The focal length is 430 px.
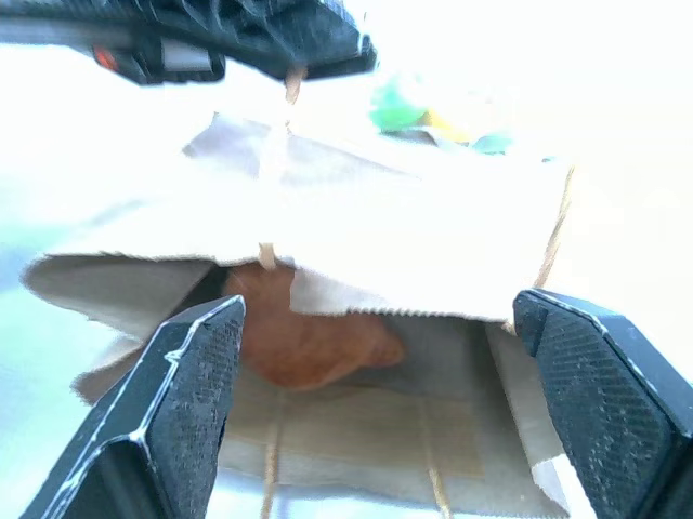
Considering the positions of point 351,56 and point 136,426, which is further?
point 351,56

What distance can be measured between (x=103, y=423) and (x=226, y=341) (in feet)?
0.11

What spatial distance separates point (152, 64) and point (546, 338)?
13.3 cm

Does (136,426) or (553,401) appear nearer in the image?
(136,426)

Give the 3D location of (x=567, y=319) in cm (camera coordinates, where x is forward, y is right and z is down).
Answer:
(8.1, 4.3, 1.1)

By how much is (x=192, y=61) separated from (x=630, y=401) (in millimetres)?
144

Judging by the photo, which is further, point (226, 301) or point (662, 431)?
point (226, 301)

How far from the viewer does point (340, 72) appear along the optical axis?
4.64 inches

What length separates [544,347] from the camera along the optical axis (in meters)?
0.09

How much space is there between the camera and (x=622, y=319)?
75 mm

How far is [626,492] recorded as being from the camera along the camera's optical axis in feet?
0.21

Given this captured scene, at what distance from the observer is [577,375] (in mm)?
77

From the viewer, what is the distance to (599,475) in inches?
2.83

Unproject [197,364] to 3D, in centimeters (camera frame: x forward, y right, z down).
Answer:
(7.3, -2.5, 1.8)

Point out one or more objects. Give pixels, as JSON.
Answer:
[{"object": "orange-brown toy", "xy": [308, 336]}]

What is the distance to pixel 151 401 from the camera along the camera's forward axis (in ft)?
0.20

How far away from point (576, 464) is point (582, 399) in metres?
0.01

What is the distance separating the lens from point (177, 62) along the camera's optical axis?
0.437 ft
